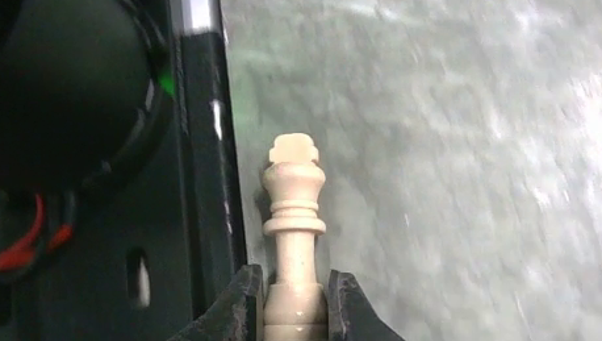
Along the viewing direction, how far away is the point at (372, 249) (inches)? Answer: ~6.1 inches.
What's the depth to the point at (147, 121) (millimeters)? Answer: ~156 millimeters.
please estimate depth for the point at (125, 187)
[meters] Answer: ~0.161 meters.
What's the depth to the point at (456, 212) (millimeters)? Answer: ~153 millimeters.
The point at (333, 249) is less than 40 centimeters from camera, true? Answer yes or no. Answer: Yes.
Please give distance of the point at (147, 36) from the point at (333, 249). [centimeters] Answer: ~7.9 centimeters.
